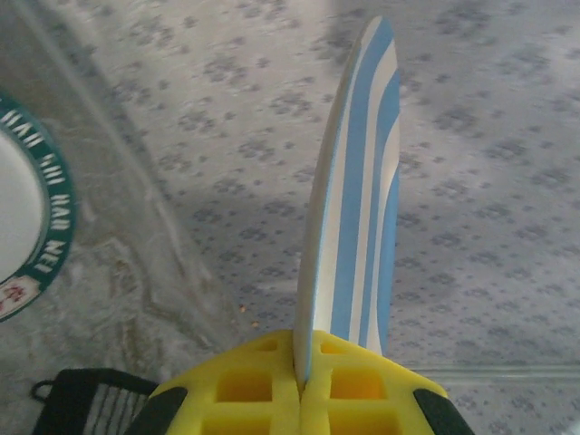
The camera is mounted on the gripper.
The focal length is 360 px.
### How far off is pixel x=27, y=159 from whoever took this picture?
~33.3 cm.

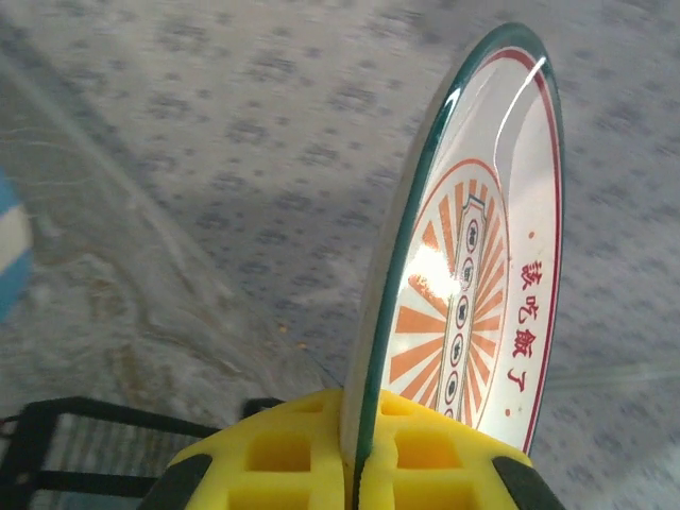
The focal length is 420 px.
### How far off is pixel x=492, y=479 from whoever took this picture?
~5.7 cm.

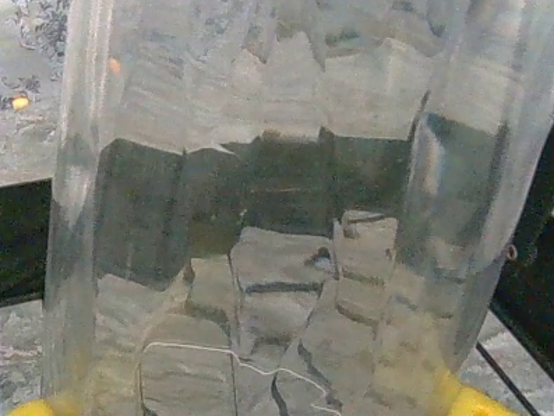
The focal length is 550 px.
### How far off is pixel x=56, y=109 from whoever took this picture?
~34.9 cm.

